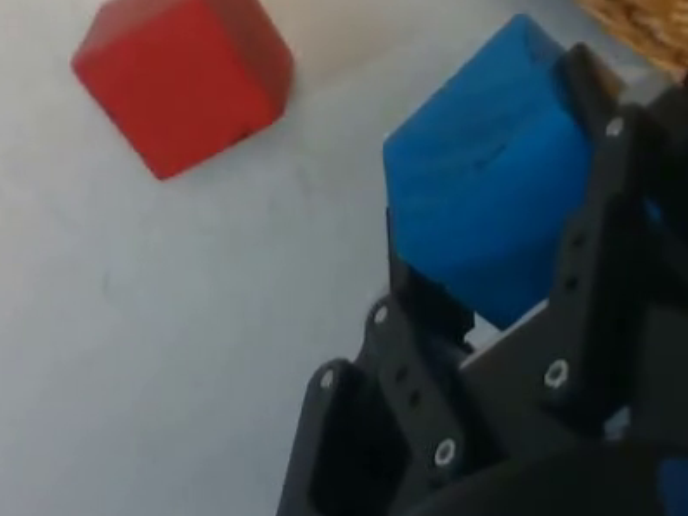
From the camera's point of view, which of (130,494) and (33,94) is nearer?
(33,94)

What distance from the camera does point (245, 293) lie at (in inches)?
17.52

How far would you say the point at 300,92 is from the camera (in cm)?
39.3

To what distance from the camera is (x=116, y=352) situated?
46.6cm

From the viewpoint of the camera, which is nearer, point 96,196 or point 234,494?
point 96,196

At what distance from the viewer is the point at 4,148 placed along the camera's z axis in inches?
16.19

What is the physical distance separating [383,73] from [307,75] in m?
0.03

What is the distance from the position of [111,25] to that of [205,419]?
20.5cm

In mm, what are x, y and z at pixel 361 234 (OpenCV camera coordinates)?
(7, -9, 426)

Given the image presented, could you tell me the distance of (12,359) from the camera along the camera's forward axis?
1.545ft

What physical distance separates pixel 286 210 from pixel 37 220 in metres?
0.10

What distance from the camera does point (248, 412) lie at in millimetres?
484

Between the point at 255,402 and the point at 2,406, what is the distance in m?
0.12

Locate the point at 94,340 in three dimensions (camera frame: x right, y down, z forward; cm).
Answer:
(-10.8, 3.6, 46.3)

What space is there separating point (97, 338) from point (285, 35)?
0.16 meters

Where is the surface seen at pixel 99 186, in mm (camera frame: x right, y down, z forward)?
(-95, -28, 419)

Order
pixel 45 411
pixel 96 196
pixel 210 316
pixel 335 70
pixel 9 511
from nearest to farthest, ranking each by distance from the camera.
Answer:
pixel 335 70
pixel 96 196
pixel 210 316
pixel 45 411
pixel 9 511

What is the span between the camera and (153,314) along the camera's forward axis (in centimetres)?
45.3

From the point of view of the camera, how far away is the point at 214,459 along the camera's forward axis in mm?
502

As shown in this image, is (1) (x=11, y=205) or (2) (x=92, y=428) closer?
(1) (x=11, y=205)

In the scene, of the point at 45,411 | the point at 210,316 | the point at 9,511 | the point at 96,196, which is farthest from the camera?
the point at 9,511

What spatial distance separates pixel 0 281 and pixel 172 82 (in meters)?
0.15

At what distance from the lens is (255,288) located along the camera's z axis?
44.4 centimetres
